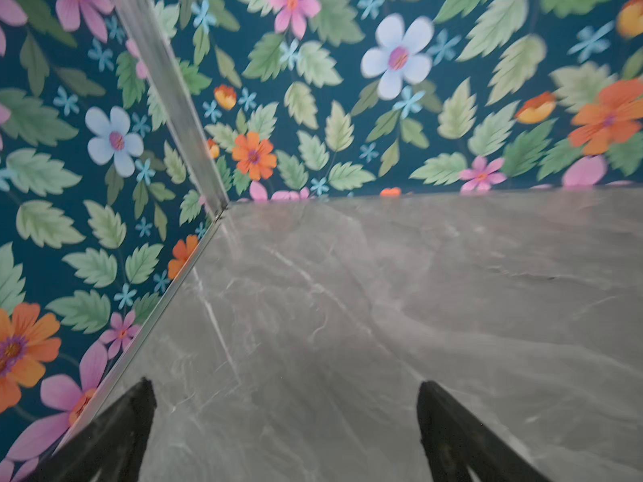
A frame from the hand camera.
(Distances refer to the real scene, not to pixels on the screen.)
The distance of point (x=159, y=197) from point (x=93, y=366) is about 255 millimetres.
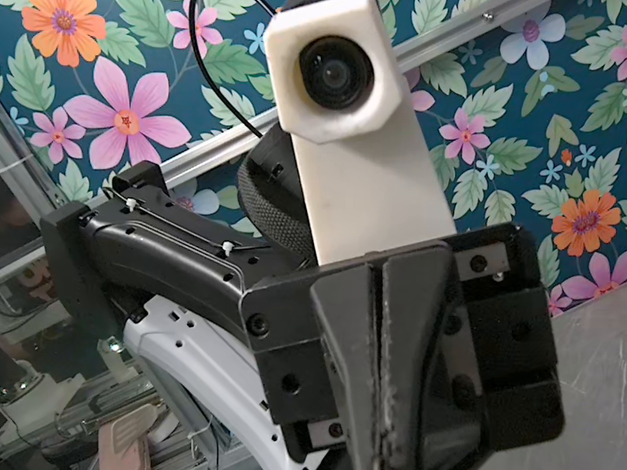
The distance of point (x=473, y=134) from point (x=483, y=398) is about 587 millimetres.
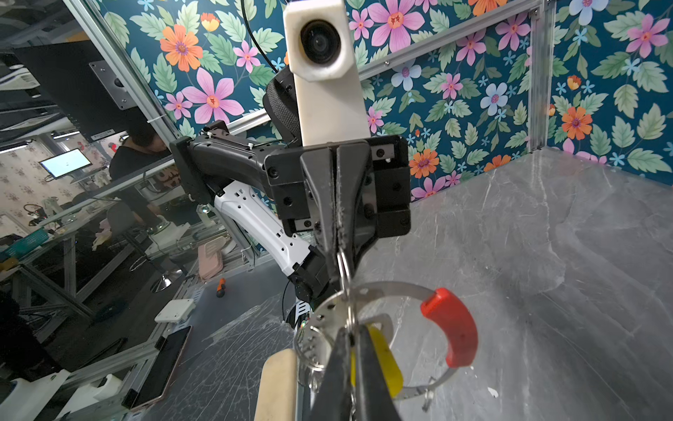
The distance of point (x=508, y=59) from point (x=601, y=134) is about 303 millimetres.
